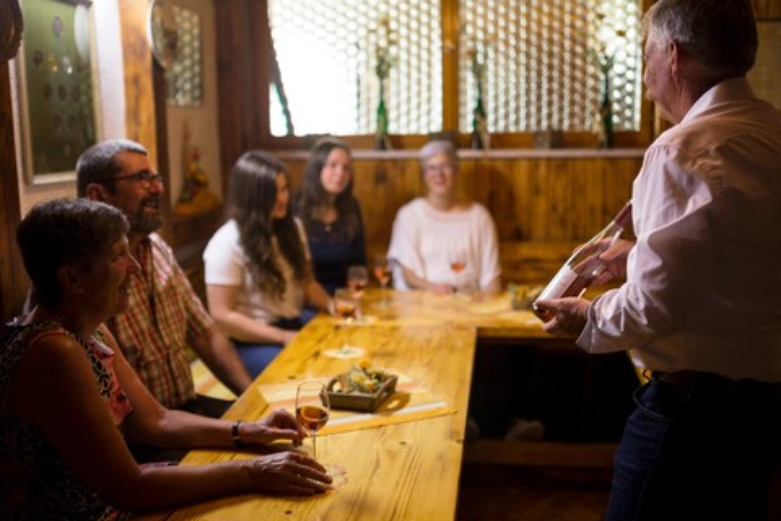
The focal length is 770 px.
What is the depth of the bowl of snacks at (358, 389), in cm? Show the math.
Edge pixels: (326, 386), (396, 386)
Real span ≈ 18.3 cm
Span in the image = 396 - 326 = 70 px
Depth = focal length × real span / span in the image = 770 × 18.3 / 70 = 201.3 cm
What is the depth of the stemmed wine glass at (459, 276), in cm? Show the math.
Edge pixels: (458, 259), (461, 291)
Real span ≈ 14.8 cm
Span in the image = √((461 - 458)² + (291 - 259)²) = 32 px
Depth = focal length × real span / span in the image = 770 × 14.8 / 32 = 356.1 cm
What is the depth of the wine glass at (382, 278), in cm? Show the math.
Edge pixels: (382, 256), (382, 308)
Real span ≈ 22.0 cm
Span in the image = 308 - 256 = 52 px
Depth = focal length × real span / span in the image = 770 × 22.0 / 52 = 325.8 cm
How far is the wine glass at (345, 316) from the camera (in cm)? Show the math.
Edge pixels: (343, 288), (349, 354)
Real span ≈ 22.6 cm
Span in the image = √((349 - 343)² + (354 - 288)²) = 66 px
Depth = focal length × real span / span in the image = 770 × 22.6 / 66 = 263.7 cm
